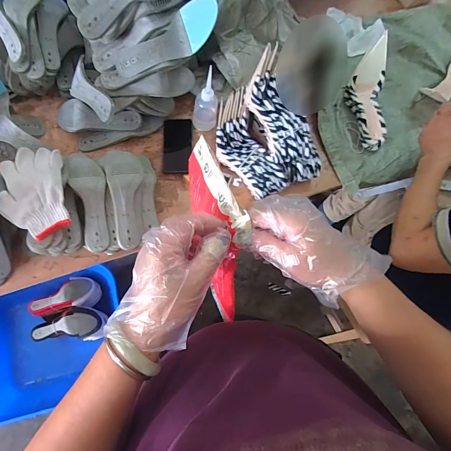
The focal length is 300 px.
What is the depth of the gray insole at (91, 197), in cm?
66.5
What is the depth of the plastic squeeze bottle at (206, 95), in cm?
73.0
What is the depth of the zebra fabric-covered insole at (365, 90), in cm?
77.4
